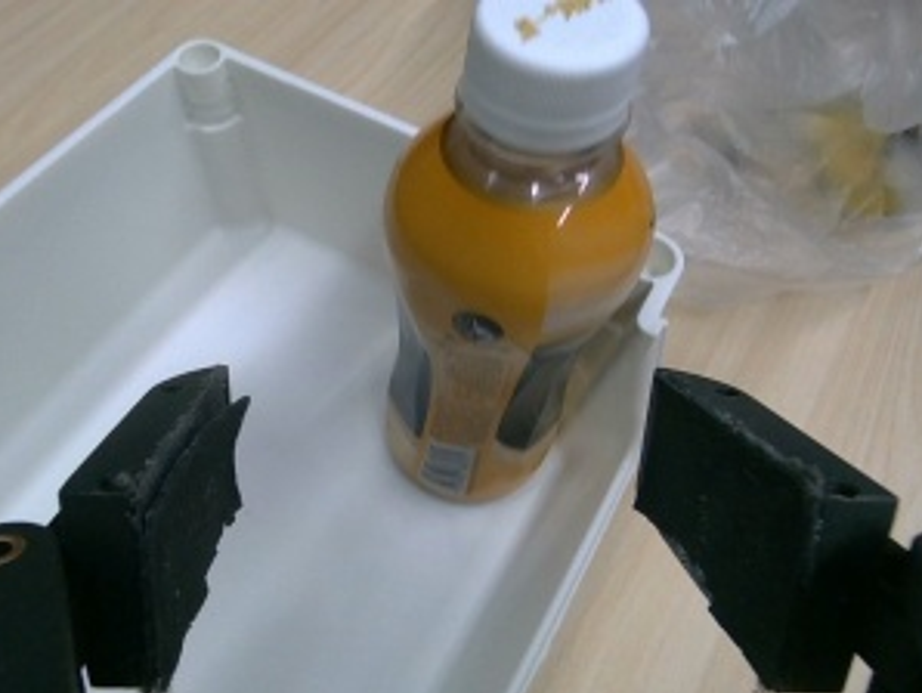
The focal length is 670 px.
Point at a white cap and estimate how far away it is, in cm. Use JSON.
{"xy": [552, 69], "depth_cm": 10.6}
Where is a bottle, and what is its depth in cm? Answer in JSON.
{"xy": [518, 202], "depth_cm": 12.7}
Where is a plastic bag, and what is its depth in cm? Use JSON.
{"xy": [833, 116], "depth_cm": 26.0}
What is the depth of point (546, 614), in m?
0.20
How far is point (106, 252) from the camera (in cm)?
25.6
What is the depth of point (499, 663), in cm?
20.5
